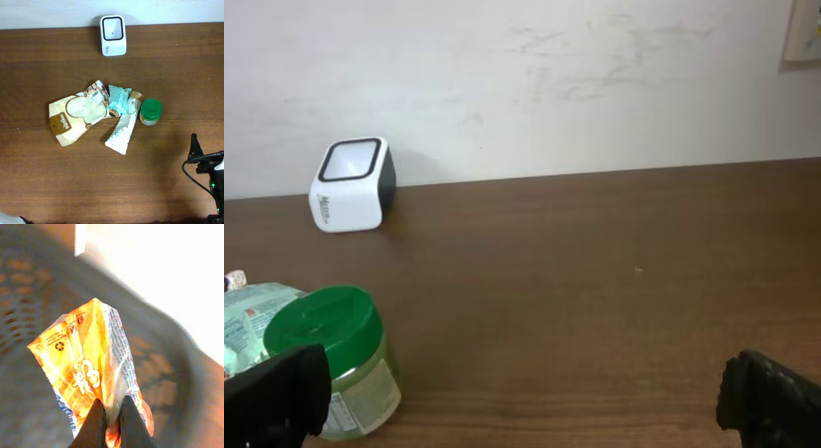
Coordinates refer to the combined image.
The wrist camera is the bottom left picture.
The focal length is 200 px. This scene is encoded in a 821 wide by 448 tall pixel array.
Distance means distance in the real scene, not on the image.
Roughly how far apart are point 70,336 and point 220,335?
485 millimetres

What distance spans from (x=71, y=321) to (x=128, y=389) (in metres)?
0.043

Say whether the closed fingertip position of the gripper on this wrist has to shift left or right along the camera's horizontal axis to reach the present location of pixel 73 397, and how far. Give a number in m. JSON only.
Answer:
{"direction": "left", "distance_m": 0.020}

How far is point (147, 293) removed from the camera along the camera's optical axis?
1.767 feet

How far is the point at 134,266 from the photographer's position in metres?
0.500

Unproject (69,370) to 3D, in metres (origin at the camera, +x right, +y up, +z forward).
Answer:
(-0.021, -0.016, 0.098)

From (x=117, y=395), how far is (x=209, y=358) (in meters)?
0.540

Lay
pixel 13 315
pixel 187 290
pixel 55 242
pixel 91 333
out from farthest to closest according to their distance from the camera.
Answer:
pixel 187 290 → pixel 13 315 → pixel 55 242 → pixel 91 333

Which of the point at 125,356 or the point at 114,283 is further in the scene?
the point at 114,283

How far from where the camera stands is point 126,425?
0.068m

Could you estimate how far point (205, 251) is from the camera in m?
0.376

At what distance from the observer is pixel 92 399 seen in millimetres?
94

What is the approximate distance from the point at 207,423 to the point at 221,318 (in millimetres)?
250

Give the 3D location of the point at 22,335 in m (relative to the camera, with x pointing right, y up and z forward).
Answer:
(-0.168, 0.002, 0.383)

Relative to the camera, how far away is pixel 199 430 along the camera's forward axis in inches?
18.14

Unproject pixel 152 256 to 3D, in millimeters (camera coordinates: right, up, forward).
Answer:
(91, 179, 450)

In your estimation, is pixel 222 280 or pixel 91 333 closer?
pixel 91 333

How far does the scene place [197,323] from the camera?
0.508m

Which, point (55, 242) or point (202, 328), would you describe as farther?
point (202, 328)

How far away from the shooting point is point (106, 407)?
0.081m

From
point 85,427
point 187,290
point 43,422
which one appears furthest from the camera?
point 187,290

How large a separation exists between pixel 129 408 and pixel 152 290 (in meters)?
0.471

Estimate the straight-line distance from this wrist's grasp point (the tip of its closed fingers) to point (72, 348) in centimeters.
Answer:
3.4

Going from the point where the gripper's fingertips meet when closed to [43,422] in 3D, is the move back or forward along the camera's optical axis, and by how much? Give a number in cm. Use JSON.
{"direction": "forward", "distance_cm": 27.1}

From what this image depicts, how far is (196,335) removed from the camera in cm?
53.8

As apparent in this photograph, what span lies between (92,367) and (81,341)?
0.013 meters

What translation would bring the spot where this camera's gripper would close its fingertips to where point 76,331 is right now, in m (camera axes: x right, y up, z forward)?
(-0.018, 0.036, 0.004)
